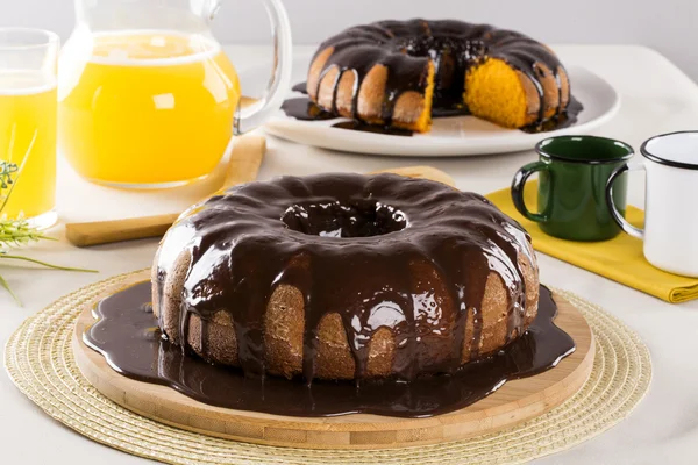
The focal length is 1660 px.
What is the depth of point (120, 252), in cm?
122.1
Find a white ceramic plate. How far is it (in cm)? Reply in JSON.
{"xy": [442, 129], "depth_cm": 153.8}
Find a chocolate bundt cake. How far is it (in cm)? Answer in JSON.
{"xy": [344, 279], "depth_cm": 96.2}
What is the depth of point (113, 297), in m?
1.089
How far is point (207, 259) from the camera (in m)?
1.001
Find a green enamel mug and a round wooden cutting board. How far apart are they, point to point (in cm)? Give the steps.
Green enamel mug: pixel (575, 186), depth: about 123.8 cm
Round wooden cutting board: pixel (346, 426), depth: about 92.4 cm
Offset in the image plane: about 22.2 cm
Depth offset = 123.8 - 92.4 = 31.4 cm
Distance = sqrt(offset in the image plane^2 + depth offset^2) = sqrt(22.2^2 + 31.4^2) = 38.5 cm
